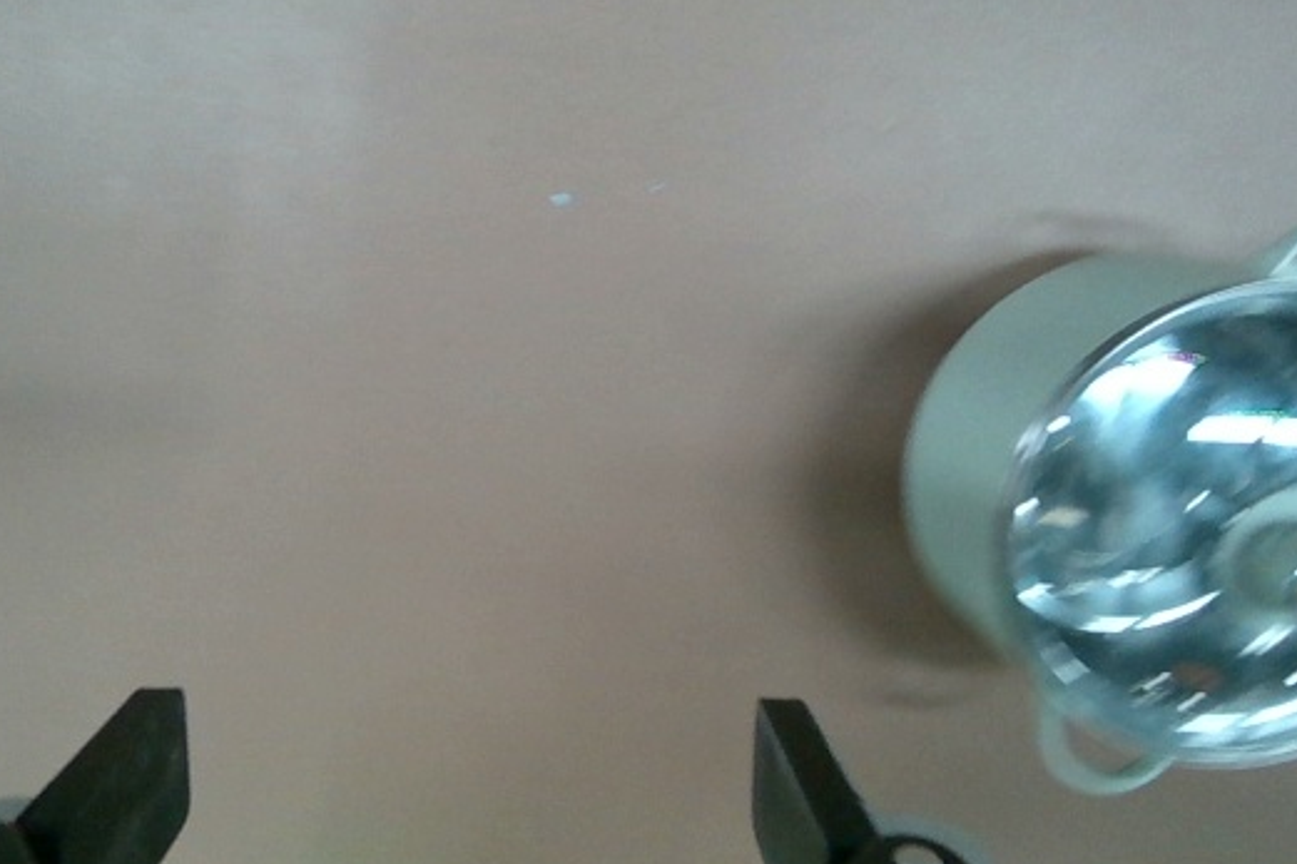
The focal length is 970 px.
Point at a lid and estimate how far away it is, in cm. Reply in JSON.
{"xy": [1163, 509], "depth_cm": 52.5}
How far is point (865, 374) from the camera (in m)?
0.576
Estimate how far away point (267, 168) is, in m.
0.555
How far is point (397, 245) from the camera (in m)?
0.563
